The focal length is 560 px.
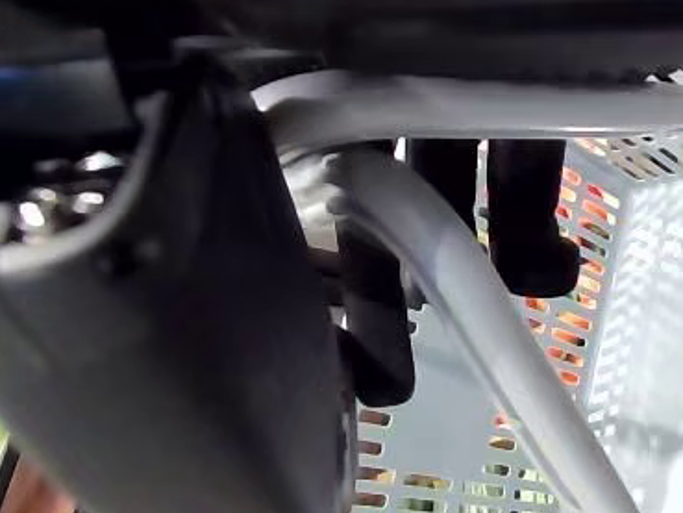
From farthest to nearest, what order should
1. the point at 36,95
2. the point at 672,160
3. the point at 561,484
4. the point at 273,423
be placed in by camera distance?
the point at 672,160
the point at 561,484
the point at 273,423
the point at 36,95

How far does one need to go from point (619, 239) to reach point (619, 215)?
15 mm

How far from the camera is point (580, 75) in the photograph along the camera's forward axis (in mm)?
65

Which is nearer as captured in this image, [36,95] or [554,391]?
[36,95]

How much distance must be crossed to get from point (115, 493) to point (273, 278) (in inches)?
1.17

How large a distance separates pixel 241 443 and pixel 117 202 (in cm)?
3.3

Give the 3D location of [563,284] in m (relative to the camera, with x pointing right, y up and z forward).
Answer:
(0.048, -0.006, 0.115)

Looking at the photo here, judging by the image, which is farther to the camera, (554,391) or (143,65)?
(554,391)

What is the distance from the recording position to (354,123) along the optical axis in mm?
71

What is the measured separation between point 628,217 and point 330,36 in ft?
1.039

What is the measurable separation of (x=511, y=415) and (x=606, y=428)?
0.842 feet

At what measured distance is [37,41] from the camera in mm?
49

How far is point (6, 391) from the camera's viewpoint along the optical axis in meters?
0.059

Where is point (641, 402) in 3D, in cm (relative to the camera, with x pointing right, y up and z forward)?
(16.1, -8.0, 28.7)

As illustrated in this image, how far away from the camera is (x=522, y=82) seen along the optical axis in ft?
0.219

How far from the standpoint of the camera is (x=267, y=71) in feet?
0.221

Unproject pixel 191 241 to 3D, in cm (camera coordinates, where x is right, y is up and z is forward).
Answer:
(-1.3, 0.2, 5.5)

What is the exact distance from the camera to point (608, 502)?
0.304ft

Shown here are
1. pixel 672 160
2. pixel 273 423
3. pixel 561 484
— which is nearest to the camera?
pixel 273 423

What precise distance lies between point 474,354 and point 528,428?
0.016m

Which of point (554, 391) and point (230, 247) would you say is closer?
point (230, 247)

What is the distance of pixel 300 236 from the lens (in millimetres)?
73

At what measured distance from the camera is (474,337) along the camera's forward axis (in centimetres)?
8.5
